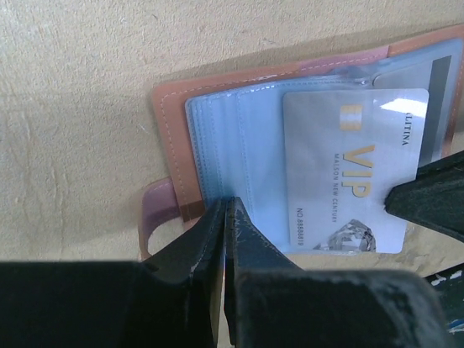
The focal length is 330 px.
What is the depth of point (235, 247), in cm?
8.7
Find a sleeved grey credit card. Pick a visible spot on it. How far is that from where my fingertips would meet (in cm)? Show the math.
Where the fingertips would meet: pixel (226, 204), depth ≈ 14.8 cm
Sleeved grey credit card: pixel (353, 141), depth ≈ 13.5 cm
Forward = object depth - fingertip depth = 13.5 - 14.8 = -1.3 cm
Right of the fingertips ≈ 5.3 cm
Down from the fingertips ≈ -2.8 cm
Total distance = √(forward² + right² + down²) = √((-1.3)² + 5.3² + (-2.8)²) = 6.1 cm
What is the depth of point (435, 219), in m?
0.136
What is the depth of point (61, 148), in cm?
12.4
